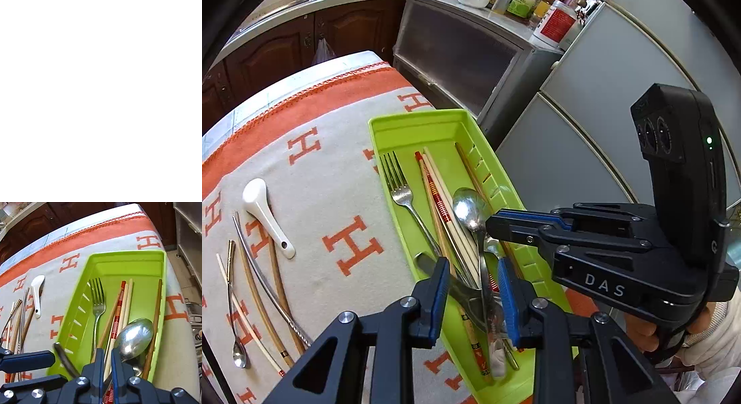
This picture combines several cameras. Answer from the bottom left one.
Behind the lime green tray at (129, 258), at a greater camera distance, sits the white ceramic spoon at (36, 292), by eight centimetres.
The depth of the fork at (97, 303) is twenty-two centimetres.
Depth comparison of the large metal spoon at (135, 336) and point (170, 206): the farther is point (170, 206).
